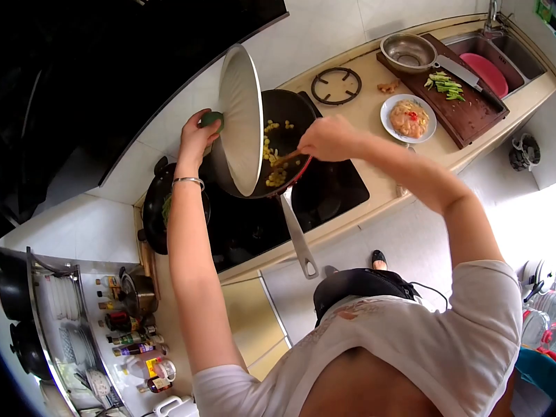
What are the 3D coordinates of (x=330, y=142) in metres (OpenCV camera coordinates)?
(0.077, -0.097, 0.299)

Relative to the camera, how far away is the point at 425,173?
24.3cm

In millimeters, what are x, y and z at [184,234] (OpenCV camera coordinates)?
(-139, 40, 296)

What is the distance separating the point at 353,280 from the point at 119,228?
108.0cm

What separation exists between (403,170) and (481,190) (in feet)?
4.226

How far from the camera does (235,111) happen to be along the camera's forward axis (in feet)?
1.117

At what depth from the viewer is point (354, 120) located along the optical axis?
1.886 ft

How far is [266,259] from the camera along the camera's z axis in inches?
25.72

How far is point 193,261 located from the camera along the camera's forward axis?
0.927 ft

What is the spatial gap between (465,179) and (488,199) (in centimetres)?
30.5

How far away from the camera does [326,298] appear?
480 mm

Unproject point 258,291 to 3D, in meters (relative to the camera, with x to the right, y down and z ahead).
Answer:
(-0.124, 0.509, 1.238)

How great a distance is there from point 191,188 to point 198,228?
0.223ft

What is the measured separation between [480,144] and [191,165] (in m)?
0.746

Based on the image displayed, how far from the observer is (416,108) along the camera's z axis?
1.580 ft

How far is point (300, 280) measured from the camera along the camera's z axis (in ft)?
4.065

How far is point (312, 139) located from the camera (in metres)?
0.325

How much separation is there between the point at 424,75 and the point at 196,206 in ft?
2.420
